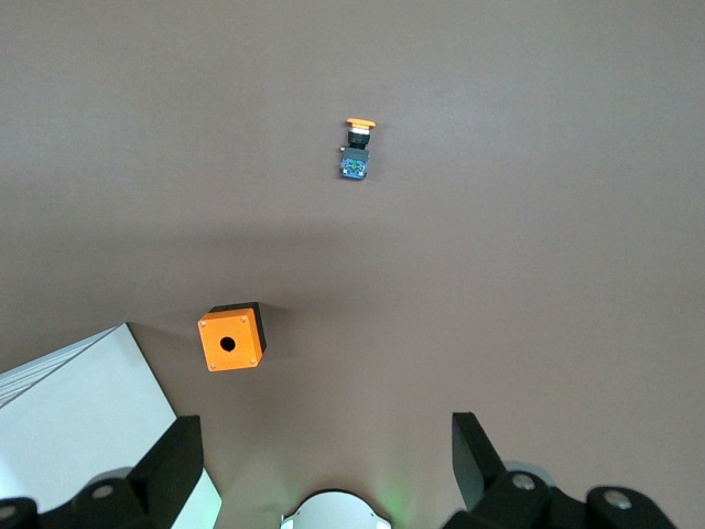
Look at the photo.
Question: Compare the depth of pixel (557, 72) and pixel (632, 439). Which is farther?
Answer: pixel (632, 439)

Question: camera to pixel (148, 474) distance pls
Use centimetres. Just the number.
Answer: 11.4

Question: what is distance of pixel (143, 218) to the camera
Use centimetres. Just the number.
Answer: 62.1

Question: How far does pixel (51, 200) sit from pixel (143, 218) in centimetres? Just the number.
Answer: 13.8

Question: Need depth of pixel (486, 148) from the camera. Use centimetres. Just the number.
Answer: 58.6

